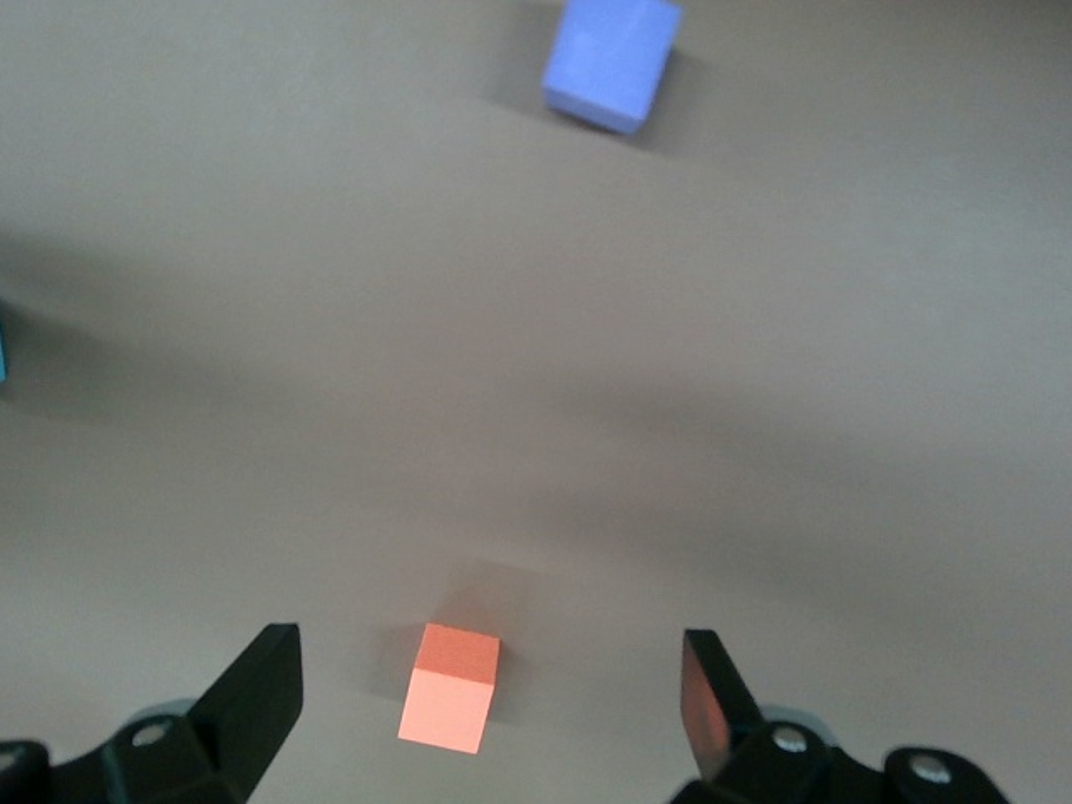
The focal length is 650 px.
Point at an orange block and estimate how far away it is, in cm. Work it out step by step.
Location: (453, 682)
Edge pixels: (410, 679), (492, 698)
Size in pixels = sqrt((492 - 410)^2 + (698 - 679)^2) = 84 px
Real size: about 6.1 cm
Distance = focal length * real size / size in pixels = 650 * 6.1 / 84 = 47.2 cm
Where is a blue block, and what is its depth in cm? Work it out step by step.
Location: (612, 46)
Edge pixels: (556, 38), (661, 73)
Size in pixels = sqrt((661 - 556)^2 + (73 - 38)^2) = 111 px
Real size: about 6.1 cm
Distance = focal length * real size / size in pixels = 650 * 6.1 / 111 = 35.7 cm
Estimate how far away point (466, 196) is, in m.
0.433
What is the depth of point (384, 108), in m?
0.418
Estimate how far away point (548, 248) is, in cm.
44.2
